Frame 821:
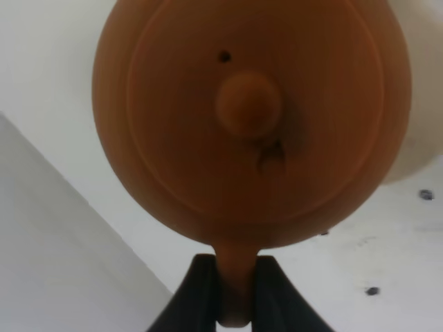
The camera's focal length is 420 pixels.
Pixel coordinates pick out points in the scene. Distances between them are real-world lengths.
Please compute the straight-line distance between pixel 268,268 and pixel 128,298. 34.4 cm
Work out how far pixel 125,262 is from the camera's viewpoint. 41.4 cm
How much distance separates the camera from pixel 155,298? 42.7 cm
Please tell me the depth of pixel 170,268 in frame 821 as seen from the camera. 40.2 cm
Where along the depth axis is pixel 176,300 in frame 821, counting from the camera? 9.4 cm
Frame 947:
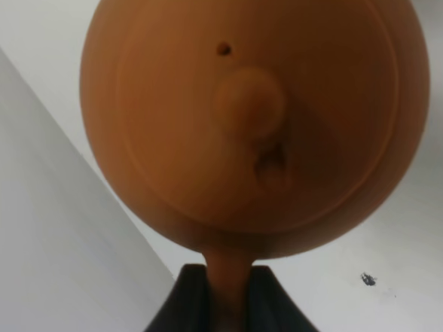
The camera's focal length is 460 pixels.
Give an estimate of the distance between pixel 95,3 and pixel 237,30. 21.8 cm
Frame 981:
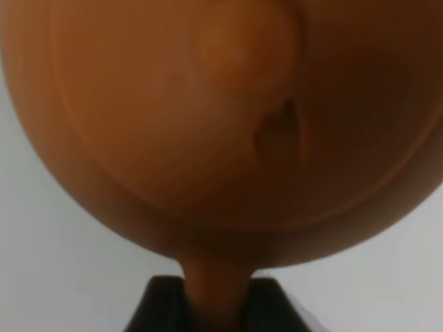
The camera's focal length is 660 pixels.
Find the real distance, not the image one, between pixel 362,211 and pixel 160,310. 3.5 cm
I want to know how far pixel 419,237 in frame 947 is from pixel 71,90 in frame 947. 26.7 cm
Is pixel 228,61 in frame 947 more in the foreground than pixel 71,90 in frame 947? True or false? true
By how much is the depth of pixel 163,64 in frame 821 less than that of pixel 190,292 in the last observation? 2.4 cm
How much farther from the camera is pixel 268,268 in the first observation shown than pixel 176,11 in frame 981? 2.0 cm
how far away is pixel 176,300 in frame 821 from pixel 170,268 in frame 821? 31.8 cm
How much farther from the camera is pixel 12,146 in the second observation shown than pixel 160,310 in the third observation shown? 28.0 cm
